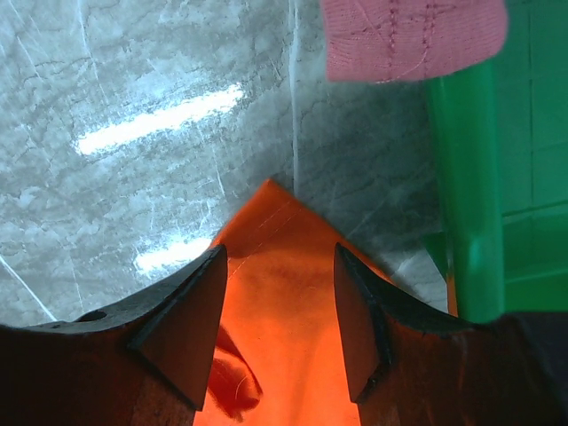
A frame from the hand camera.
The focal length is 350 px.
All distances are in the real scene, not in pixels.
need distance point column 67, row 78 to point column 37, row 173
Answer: It comes to 0.045 metres.
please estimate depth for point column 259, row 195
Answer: 0.146 metres or so.
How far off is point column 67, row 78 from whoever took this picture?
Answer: About 0.133 metres from the camera.
